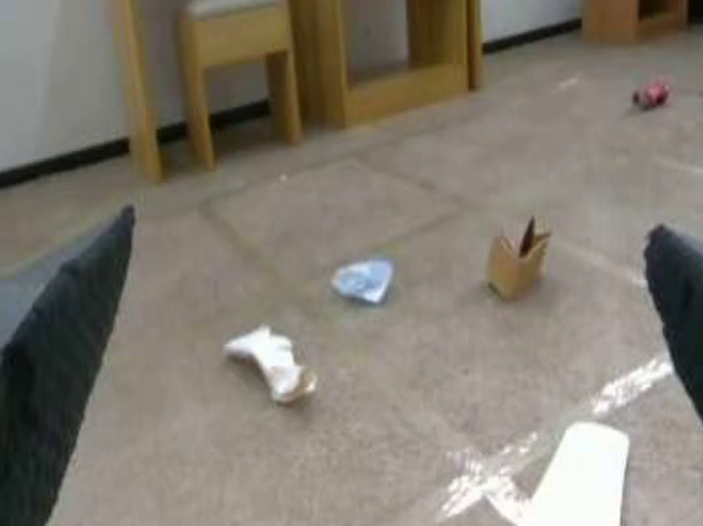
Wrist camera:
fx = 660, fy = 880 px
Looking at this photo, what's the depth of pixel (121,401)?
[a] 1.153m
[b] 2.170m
a
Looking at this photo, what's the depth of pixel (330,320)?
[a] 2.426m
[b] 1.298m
b
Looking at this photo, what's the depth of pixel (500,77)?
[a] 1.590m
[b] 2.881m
b
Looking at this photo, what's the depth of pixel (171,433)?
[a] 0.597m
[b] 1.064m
b
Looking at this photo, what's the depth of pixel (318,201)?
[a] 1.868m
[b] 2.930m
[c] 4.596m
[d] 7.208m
a
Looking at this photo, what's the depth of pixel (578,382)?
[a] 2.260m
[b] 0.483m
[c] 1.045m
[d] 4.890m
c
